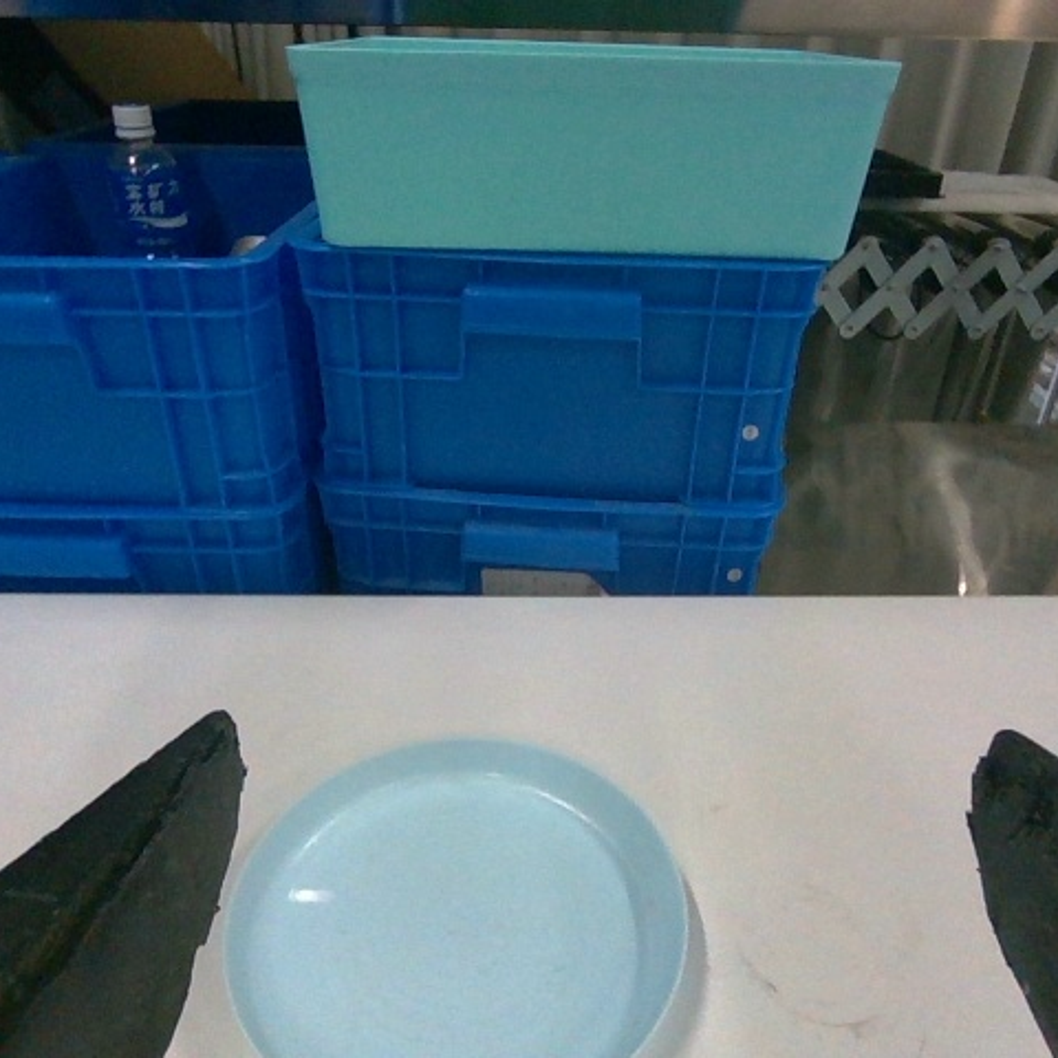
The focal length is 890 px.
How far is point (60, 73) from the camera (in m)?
1.198
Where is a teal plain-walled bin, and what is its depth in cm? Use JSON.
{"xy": [591, 144], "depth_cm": 46.3}
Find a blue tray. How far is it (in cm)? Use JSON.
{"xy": [459, 904], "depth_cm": 37.1}
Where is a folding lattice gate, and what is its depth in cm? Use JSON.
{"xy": [977, 274], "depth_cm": 137.0}
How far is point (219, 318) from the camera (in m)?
0.488
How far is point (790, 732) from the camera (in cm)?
47.0
